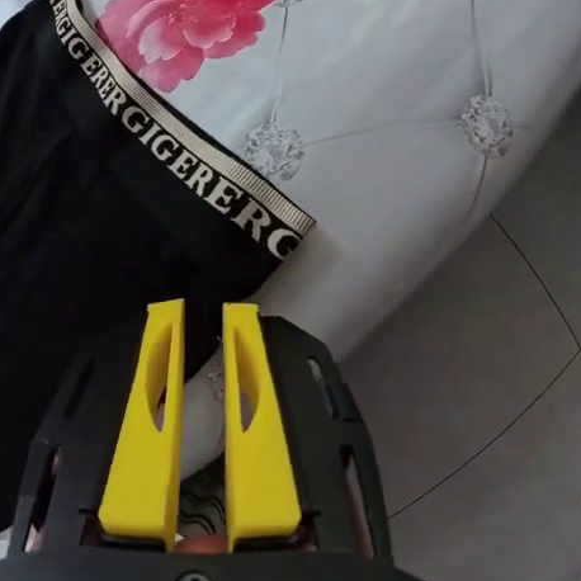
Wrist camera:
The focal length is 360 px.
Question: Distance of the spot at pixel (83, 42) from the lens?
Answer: about 20.2 cm

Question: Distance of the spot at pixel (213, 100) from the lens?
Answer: about 19.6 cm

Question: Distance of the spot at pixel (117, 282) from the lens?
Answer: about 19.7 cm

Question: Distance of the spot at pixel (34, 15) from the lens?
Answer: about 20.8 cm

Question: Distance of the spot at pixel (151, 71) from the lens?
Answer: about 20.4 cm

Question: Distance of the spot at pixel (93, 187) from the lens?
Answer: about 20.1 cm

